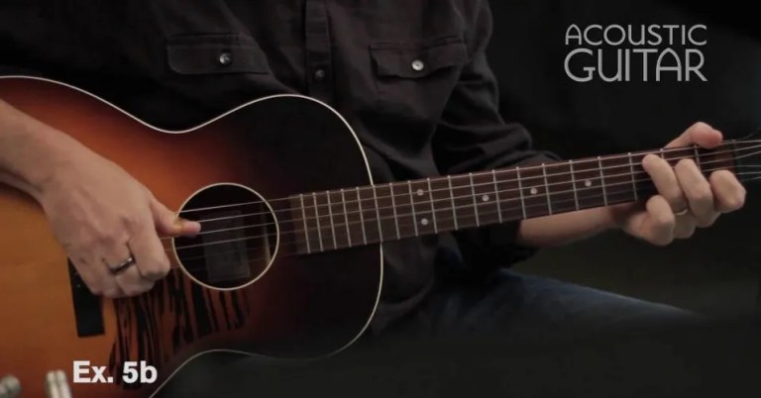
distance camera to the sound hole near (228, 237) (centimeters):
121.4
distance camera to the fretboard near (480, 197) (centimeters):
124.9
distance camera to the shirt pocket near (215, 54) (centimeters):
123.3
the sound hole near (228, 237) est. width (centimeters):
10.1
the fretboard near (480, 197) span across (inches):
2.0
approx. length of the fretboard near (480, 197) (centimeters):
44.2
